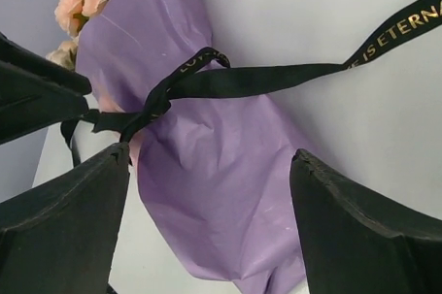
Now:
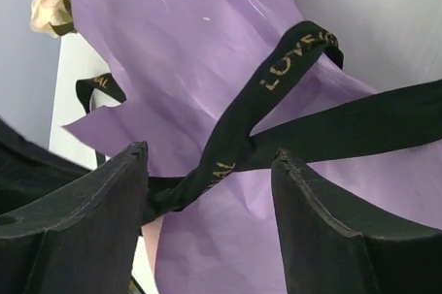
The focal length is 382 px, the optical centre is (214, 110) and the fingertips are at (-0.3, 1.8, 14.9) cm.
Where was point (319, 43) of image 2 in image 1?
[212, 55]
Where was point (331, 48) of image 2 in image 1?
[220, 58]
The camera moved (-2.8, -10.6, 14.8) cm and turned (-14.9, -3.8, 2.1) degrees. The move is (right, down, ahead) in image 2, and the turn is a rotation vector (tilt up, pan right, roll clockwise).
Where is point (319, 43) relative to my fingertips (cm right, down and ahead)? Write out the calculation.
Same point in image 1: (212, 55)
Lens distortion: small
Corrected for the turn = (212, 55) rotated by (14.9, 3.8, -2.1) degrees = (234, -53)
Disparity in y = -53 - 43 = -96 px
Pixels from centre = -53 - 110 = -163 px
Depth = (focal length * move down - pixels from centre * move ahead) / disparity = (382 * (-10.6) - (-163) * 14.8) / (-96) = (-4049.2 - (-2412.4)) / (-96) = -1636.8 / (-96) = 17.1 cm
Right of the camera = (x - centre x) * depth / focal length = (319 - 214) * 17.1 / 382 = 4.7 cm
Down from the camera = (y - centre y) * depth / focal length = (43 - 110) * 17.1 / 382 = -3.0 cm
Offset = (right, down, depth) - fingertips = (4.7, -3.0, 17.1) - (-0.3, 1.8, 14.9) = (5.0, -4.8, 2.2) cm
Between the fingers? no
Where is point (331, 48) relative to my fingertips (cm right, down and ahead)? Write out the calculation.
Same point in image 1: (220, 58)
Lens distortion: small
Corrected for the turn = (220, 58) rotated by (14.9, 3.8, -2.1) degrees = (243, -50)
Disparity in y = -50 - 48 = -98 px
Pixels from centre = -50 - 110 = -160 px
Depth = (focal length * move down - pixels from centre * move ahead) / disparity = (382 * (-10.6) - (-160) * 14.8) / (-98) = (-4049.2 - (-2368)) / (-98) = -1681.2 / (-98) = 17.2 cm
Right of the camera = (x - centre x) * depth / focal length = (331 - 214) * 17.2 / 382 = 5.3 cm
Down from the camera = (y - centre y) * depth / focal length = (48 - 110) * 17.2 / 382 = -2.8 cm
Offset = (right, down, depth) - fingertips = (5.3, -2.8, 17.2) - (-0.3, 1.8, 14.9) = (5.6, -4.6, 2.3) cm
Between the fingers? no
